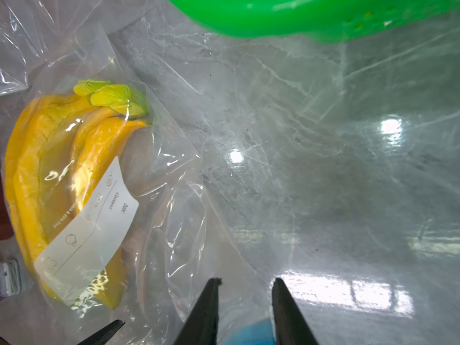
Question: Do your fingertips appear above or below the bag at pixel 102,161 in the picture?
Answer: The fingertips appear below the bag at pixel 102,161 in the picture.

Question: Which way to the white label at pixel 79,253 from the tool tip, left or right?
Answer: The answer is left.

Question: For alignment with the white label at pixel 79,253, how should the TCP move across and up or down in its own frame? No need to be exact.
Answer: It's 15 cm left and 5 cm down in the gripper's frame.

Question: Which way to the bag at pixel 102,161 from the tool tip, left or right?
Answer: The answer is left.

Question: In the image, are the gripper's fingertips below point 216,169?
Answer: Yes.

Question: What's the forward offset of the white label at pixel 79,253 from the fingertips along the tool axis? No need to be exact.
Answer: About 7 cm.

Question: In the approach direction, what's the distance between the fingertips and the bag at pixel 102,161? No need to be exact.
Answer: Around 11 cm forward.

